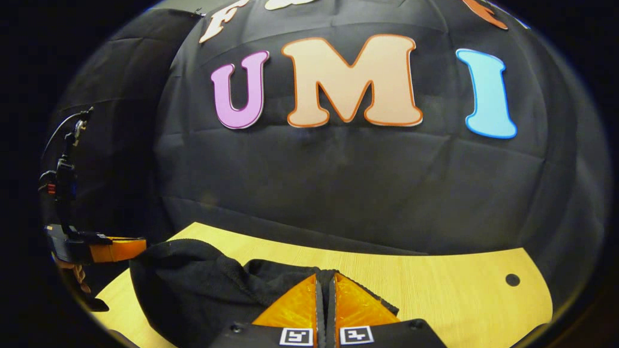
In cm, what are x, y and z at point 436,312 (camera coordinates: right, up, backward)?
(21.0, -24.9, -19.1)

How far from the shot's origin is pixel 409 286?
0.898ft

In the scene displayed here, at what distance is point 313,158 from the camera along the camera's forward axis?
1.747 feet

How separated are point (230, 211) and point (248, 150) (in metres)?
0.263

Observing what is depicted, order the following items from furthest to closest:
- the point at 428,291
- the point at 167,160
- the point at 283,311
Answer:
the point at 167,160 > the point at 428,291 > the point at 283,311

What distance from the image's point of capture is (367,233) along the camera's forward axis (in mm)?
505

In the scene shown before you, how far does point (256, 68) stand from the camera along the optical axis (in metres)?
0.543

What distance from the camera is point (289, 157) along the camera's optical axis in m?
0.559

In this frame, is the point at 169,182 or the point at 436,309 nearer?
the point at 436,309

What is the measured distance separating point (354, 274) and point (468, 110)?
20.32 inches

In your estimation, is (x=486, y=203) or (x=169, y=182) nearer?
(x=486, y=203)

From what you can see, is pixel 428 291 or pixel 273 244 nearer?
pixel 428 291

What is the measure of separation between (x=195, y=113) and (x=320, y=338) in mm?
858

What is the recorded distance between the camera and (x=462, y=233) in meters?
0.391

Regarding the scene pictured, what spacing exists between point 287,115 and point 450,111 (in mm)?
432

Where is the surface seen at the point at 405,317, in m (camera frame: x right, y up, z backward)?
(0.151, -0.249, -0.201)

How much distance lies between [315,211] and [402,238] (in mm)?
264

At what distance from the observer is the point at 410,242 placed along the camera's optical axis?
45.8 centimetres

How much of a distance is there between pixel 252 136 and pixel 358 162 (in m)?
0.331

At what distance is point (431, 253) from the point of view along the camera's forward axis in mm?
434

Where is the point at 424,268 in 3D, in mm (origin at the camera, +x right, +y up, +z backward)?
(240, -214, -314)

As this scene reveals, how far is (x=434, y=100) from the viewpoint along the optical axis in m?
0.387

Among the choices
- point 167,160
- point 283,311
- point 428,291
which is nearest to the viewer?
point 283,311
